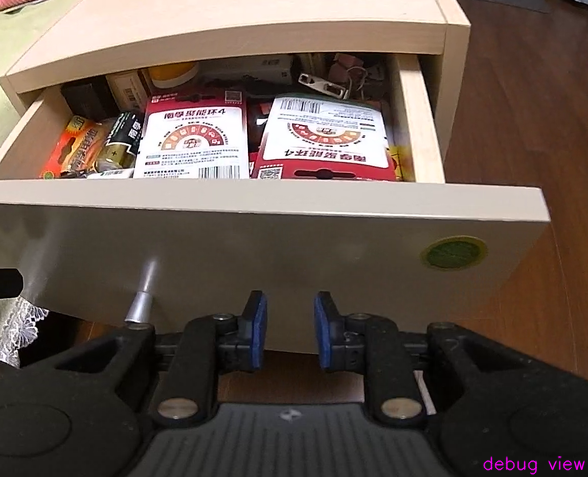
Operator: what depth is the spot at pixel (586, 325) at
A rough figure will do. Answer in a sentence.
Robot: In this image, the depth of the spot at pixel (586, 325) is roughly 545 mm.
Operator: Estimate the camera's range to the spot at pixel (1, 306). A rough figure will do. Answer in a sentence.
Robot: Looking through the camera, the spot at pixel (1, 306) is about 426 mm away.
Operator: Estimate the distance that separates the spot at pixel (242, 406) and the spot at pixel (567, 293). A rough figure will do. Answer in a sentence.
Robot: The spot at pixel (242, 406) and the spot at pixel (567, 293) are 739 mm apart.
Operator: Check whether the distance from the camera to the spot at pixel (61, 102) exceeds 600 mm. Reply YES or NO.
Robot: NO.
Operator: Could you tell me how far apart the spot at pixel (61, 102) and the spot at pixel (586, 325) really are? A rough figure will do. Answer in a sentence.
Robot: The actual distance between the spot at pixel (61, 102) and the spot at pixel (586, 325) is close to 856 mm.
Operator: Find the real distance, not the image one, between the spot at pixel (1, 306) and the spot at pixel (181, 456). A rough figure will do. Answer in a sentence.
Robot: Taking depth into account, the spot at pixel (1, 306) and the spot at pixel (181, 456) are 550 mm apart.
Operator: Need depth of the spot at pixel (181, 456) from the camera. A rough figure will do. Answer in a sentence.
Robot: The distance between the lens and the spot at pixel (181, 456) is 48 mm.
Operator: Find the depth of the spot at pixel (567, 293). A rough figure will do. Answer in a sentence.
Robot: In this image, the depth of the spot at pixel (567, 293) is roughly 585 mm.
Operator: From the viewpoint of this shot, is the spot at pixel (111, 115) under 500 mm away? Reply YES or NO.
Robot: YES.
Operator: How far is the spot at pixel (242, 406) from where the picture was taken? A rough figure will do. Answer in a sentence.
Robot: The spot at pixel (242, 406) appears at a camera distance of 61 mm.
